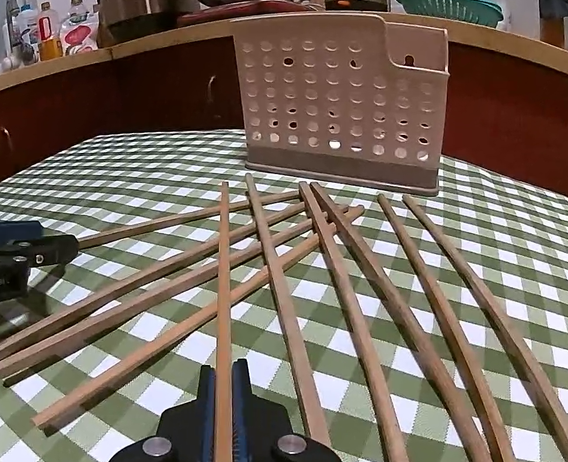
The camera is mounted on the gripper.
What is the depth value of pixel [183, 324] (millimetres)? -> The depth is 149 millimetres.
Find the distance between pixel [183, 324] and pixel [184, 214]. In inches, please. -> About 4.7 inches, straight-line.
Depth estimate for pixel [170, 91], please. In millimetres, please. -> Maybe 793 millimetres.
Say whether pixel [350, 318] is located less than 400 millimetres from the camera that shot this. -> yes
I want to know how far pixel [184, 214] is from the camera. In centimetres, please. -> The depth is 25.2 centimetres.
